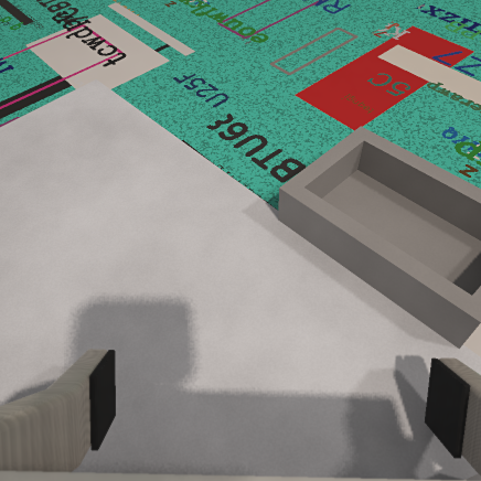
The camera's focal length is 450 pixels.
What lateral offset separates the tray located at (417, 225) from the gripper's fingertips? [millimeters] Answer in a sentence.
Measured left/right from the fingertips, the tray located at (417, 225) sits 70 millimeters right.

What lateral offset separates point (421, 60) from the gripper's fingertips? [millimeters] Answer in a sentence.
Measured left/right from the fingertips, point (421, 60) sits 107 millimeters right.

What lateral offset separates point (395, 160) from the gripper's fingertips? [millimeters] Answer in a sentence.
Measured left/right from the fingertips, point (395, 160) sits 60 millimeters right.

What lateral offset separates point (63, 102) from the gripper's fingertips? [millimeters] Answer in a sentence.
Measured left/right from the fingertips, point (63, 102) sits 116 millimeters left.

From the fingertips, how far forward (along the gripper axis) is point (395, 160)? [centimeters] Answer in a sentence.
The forward distance from the fingertips along the gripper's axis to point (395, 160) is 6.7 centimeters.

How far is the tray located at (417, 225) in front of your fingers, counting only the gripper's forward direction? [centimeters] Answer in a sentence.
The fingertips would draw even with the tray located at (417, 225) after a forward move of 6.0 centimeters.

